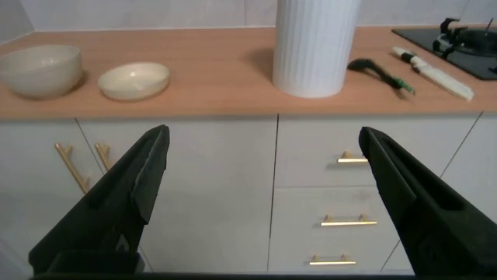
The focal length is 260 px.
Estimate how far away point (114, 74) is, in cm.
51.8
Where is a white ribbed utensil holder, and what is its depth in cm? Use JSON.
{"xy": [314, 22], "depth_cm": 38.9}
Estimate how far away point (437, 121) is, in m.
0.485
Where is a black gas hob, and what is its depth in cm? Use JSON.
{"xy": [463, 45], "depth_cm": 68.8}
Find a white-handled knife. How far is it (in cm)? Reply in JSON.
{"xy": [432, 73], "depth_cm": 53.2}
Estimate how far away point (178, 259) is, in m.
0.859
